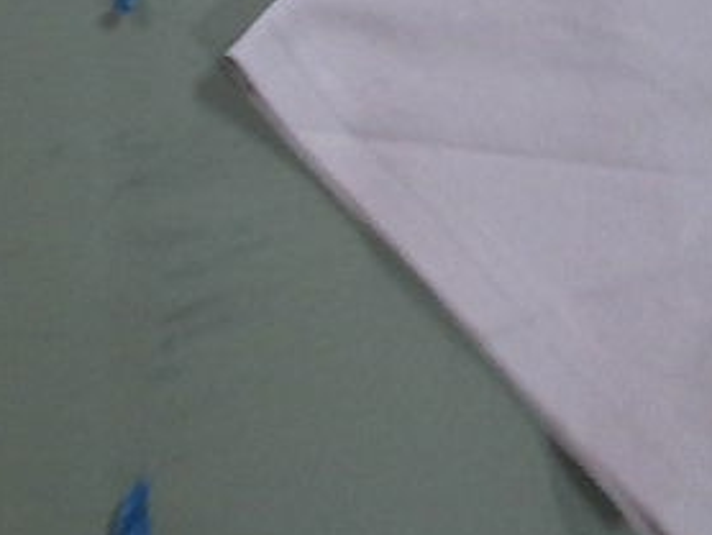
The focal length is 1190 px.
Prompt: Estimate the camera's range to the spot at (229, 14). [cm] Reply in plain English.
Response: I'd say 27.6 cm.

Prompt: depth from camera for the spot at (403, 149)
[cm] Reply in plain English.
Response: 28.9 cm or so.

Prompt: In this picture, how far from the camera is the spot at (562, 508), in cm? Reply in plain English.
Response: It's 30.5 cm away.

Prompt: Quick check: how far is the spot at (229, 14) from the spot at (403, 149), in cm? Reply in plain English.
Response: I'd say 5.3 cm.

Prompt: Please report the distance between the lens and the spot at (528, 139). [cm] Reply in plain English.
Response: Approximately 30.1 cm.

